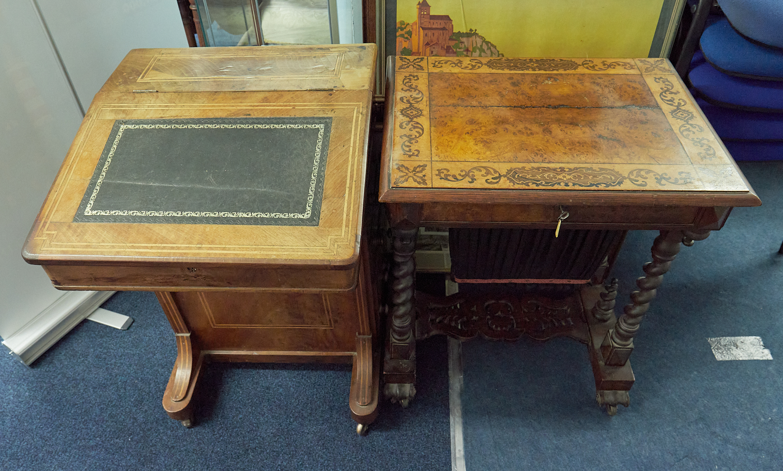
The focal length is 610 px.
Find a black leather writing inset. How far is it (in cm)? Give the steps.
Position in the image: (210, 172)
Opposite edges: (90, 181), (325, 164)
Span in the image = √((325 − 90)² + (181 − 164)²) = 236 px
Physical span ≈ 39.4 cm
Depth = focal length × physical span ÷ span in the image = 610 × 39.4 ÷ 236 = 101.8 cm
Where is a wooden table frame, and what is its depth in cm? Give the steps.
Position in the image: (536, 204)
Opposite edges: (379, 198), (758, 204)
Span in the image = √((758 − 379)² + (204 − 198)²) = 379 px
Physical span ≈ 66.2 cm
Depth = focal length × physical span ÷ span in the image = 610 × 66.2 ÷ 379 = 106.5 cm
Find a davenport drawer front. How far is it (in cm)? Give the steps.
Position in the image: (199, 279)
Opposite edges: (46, 272), (354, 279)
Span in the image = √((354 − 46)² + (279 − 272)²) = 308 px
Physical span ≈ 48.9 cm
Depth = focal length × physical span ÷ span in the image = 610 × 48.9 ÷ 308 = 96.8 cm
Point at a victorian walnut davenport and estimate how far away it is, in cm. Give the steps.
Position in the image: (227, 207)
Opposite edges: (117, 69), (374, 417)
Span in the image = √((374 − 117)² + (417 − 69)²) = 433 px
Physical span ≈ 74.4 cm
Depth = focal length × physical span ÷ span in the image = 610 × 74.4 ÷ 433 = 104.8 cm
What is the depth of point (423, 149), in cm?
104.4
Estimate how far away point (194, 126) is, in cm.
108.7
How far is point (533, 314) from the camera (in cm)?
148.4
